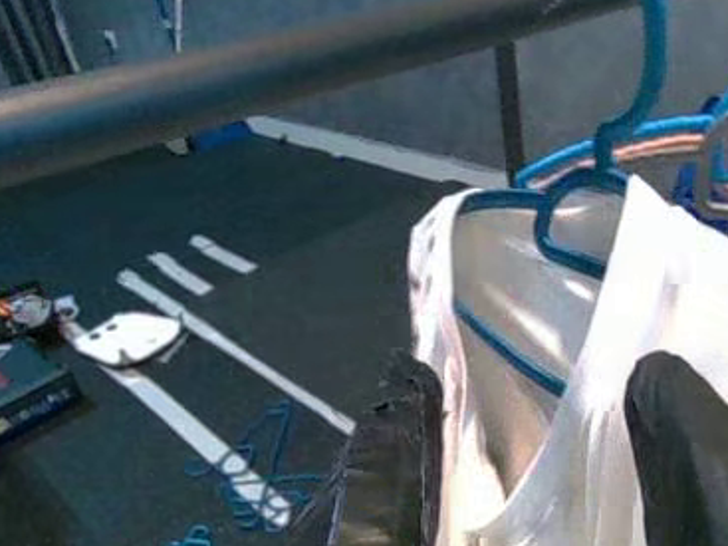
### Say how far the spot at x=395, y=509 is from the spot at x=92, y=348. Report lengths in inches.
about 70.4 inches

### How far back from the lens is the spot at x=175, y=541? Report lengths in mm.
about 1266 millimeters

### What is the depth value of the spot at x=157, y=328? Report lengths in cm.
about 179.5 centimeters

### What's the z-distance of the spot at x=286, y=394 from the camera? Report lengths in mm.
about 1550 millimeters

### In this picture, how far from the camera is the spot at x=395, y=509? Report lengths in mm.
about 73 millimeters

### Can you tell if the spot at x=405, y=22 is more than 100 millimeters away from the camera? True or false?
true

